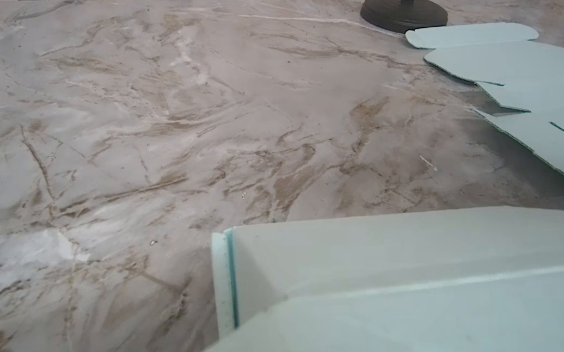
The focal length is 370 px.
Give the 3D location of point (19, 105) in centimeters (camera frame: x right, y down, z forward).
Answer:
(-21.4, -5.3, 28.4)

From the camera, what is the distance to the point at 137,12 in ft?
1.510

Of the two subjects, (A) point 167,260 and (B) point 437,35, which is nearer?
(A) point 167,260

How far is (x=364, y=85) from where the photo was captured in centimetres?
37.1

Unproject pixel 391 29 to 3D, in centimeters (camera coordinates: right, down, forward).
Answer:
(13.9, -17.6, 49.4)

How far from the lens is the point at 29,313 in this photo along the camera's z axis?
0.163 metres

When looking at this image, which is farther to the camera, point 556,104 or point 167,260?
point 556,104

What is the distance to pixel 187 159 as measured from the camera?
257mm

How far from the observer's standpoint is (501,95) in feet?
1.198

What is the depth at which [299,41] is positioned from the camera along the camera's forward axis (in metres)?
0.438

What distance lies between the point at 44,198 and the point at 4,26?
0.289m

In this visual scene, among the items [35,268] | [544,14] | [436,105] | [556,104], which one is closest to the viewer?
[35,268]

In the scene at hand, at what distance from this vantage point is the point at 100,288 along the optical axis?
17.7cm

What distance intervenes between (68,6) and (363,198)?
1.450ft

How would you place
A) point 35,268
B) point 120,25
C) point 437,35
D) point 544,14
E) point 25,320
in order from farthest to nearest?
point 544,14 > point 437,35 > point 120,25 > point 35,268 > point 25,320

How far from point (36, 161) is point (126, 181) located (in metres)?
0.067

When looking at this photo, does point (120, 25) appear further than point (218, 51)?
Yes

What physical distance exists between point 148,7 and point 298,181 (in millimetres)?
360

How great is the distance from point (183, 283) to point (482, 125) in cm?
28.6

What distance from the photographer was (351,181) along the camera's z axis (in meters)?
0.260

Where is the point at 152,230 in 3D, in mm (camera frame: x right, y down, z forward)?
(-76, 30, 207)

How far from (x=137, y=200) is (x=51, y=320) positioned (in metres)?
0.080

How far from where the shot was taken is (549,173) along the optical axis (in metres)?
0.292
